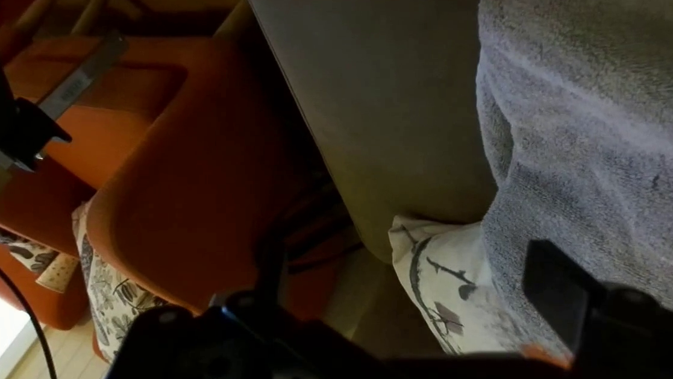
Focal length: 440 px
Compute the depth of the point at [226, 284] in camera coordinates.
Approximately 86.9 cm
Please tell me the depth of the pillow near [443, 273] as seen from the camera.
Approximately 47.8 cm
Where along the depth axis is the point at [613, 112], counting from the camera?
Approximately 23.8 cm
